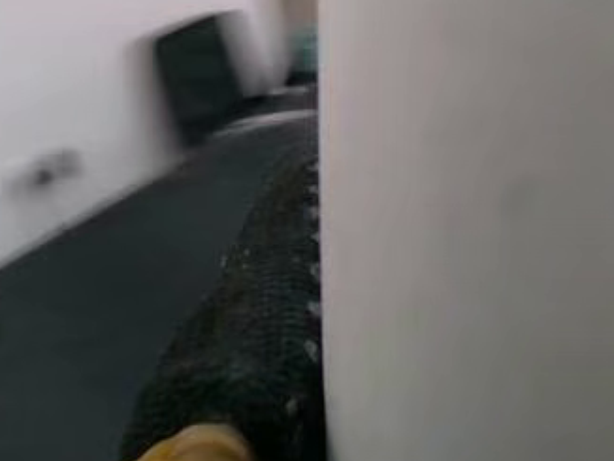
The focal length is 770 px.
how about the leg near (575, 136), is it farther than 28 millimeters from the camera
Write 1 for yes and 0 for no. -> 1
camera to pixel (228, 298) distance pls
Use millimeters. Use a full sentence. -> The camera sees pixel (228, 298) at a depth of 68 millimeters.
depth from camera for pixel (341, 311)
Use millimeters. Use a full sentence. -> The z-distance from the camera to pixel (341, 311) is 58 millimeters.
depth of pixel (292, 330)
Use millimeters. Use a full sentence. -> The camera depth at pixel (292, 330) is 64 millimeters.
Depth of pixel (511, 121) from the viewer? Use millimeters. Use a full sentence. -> Pixel (511, 121) sits 51 millimeters from the camera.
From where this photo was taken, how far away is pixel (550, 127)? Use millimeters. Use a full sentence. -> The range from the camera to pixel (550, 127) is 50 millimeters.
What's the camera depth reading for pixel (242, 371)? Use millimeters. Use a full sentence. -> As far as I can tell, pixel (242, 371) is 63 millimeters from the camera.
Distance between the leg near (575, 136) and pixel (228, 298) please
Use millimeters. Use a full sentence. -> The estimated distance from pixel (228, 298) to the leg near (575, 136) is 33 millimeters.
